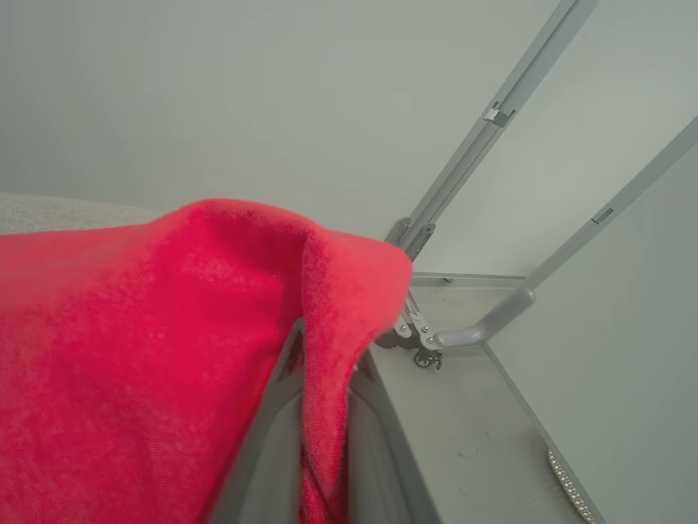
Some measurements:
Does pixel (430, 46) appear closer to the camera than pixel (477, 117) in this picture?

yes

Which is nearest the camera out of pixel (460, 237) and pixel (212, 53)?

pixel (212, 53)

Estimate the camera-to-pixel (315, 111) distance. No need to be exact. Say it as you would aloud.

five hundred fifty-four millimetres

